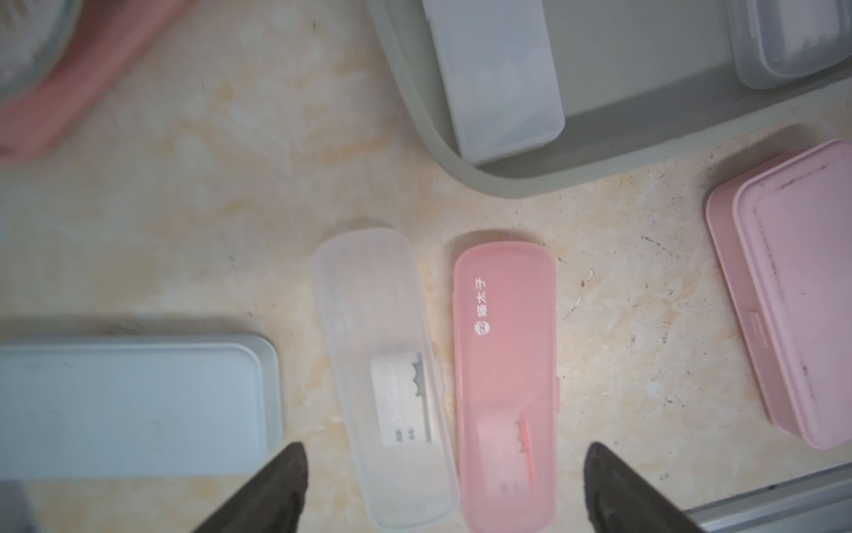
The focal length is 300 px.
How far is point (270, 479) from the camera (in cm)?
7.5
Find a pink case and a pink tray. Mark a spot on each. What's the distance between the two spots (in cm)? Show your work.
Pink case: pixel (504, 278), depth ≈ 21.9 cm
Pink tray: pixel (120, 26), depth ≈ 19.3 cm
Difference in the image plane ≈ 29.7 cm
Depth difference = 21.9 − 19.3 = 2.6 cm
Straight-line distance = √(difference in the image plane² + depth difference²) = √(29.7² + 2.6²) = 29.8 cm
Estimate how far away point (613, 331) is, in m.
0.235
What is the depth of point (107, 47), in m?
0.195
